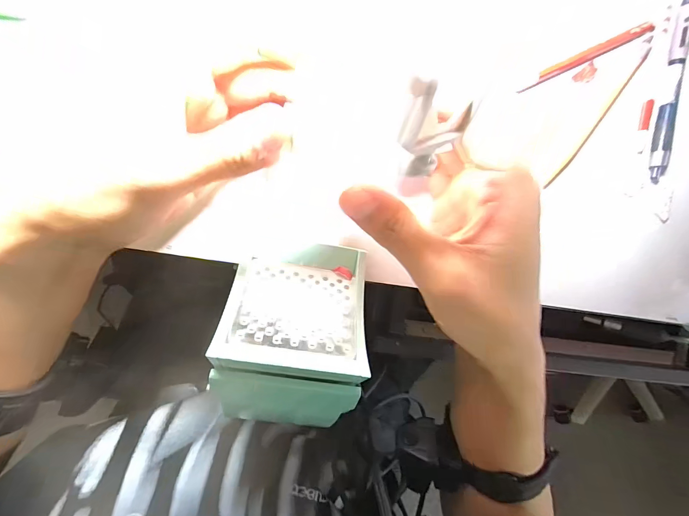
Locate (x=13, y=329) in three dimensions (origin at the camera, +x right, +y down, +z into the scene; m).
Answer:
(-0.171, 0.037, 0.180)

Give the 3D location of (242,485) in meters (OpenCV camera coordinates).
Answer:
(-0.083, 0.185, 0.285)

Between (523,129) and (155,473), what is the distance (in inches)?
14.55

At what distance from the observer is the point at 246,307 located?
18.6 centimetres

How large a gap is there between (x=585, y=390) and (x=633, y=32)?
1.334 metres

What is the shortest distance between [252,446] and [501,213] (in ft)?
0.913

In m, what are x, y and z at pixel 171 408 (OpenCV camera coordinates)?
(-0.135, 0.117, 0.272)

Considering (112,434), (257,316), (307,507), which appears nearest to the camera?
(257,316)

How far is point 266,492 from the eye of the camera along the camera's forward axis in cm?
28.6

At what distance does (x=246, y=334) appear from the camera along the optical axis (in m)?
0.173

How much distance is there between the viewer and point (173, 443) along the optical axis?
0.271 metres

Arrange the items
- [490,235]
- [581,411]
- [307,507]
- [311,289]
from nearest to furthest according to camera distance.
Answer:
1. [490,235]
2. [311,289]
3. [307,507]
4. [581,411]

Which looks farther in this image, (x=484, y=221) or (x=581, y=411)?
(x=581, y=411)

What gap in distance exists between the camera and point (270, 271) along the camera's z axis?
8.32 inches

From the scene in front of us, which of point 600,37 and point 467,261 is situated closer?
point 467,261

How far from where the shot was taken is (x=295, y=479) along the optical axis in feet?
0.985

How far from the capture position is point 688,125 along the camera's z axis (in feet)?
1.185

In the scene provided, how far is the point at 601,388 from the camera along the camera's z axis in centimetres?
121.1

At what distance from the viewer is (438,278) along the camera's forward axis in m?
0.155

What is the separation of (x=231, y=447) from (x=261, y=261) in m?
0.182

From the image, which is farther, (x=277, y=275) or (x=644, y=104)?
(x=644, y=104)

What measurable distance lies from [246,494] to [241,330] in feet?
0.620

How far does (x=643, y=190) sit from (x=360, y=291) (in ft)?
0.775
